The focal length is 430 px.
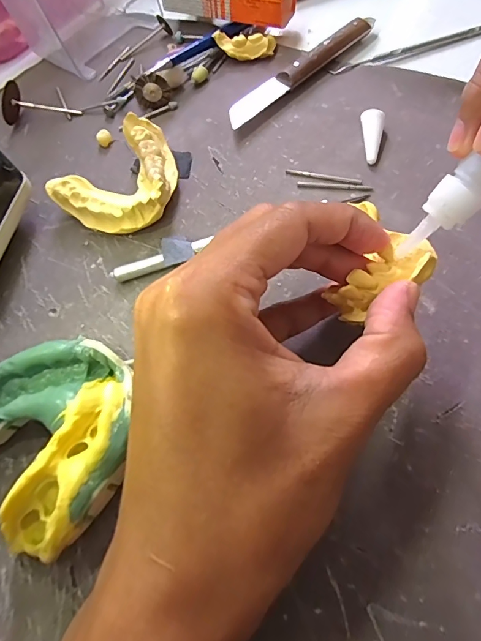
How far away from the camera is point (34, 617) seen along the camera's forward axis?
7.04 inches

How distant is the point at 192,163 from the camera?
9.86 inches

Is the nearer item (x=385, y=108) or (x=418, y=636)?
(x=418, y=636)

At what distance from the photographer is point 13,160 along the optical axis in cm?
27.4

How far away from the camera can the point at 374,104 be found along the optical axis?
248mm

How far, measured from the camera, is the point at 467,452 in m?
0.174

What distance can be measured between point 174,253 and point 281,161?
87mm

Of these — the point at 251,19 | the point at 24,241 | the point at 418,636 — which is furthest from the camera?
the point at 251,19

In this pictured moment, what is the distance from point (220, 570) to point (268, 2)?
1.035 feet

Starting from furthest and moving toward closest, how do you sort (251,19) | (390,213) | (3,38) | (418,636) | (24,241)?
(3,38) > (251,19) > (24,241) > (390,213) > (418,636)

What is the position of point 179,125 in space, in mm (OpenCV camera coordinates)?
(-40, -132, 266)

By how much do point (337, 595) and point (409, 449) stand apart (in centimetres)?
5.3

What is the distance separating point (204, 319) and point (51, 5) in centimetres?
33.7

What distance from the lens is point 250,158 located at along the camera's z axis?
0.245 meters

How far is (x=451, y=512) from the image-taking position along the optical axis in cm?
16.8

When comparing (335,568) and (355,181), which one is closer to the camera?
(335,568)

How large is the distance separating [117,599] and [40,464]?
0.057 m

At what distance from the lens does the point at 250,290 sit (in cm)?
12.6

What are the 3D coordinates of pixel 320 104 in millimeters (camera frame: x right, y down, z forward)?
(53, -145, 255)

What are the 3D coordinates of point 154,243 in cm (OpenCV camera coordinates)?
(-4.5, -4.5, 23.1)

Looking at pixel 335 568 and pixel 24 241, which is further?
pixel 24 241

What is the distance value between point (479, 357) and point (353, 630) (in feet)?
0.350

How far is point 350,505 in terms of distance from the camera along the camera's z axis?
0.173 m
